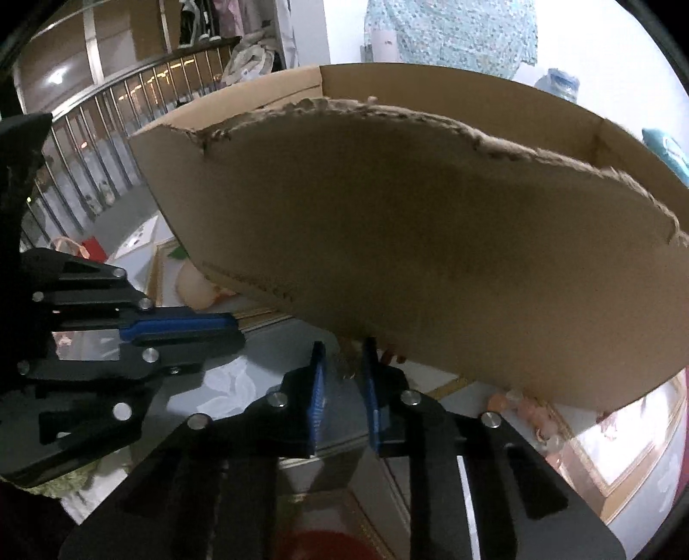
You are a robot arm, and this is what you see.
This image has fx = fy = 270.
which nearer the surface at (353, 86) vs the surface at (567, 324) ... surface at (567, 324)
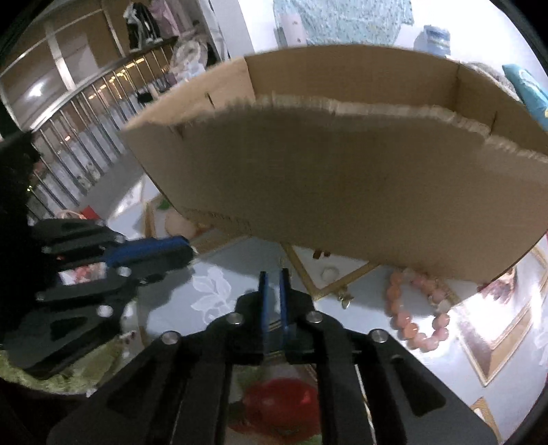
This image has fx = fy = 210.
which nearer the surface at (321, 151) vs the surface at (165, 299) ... surface at (321, 151)
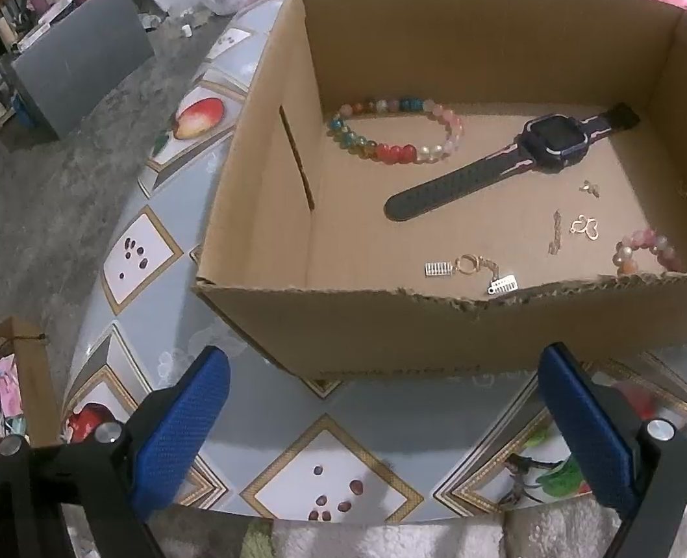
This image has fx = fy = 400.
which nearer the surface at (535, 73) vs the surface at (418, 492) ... surface at (418, 492)
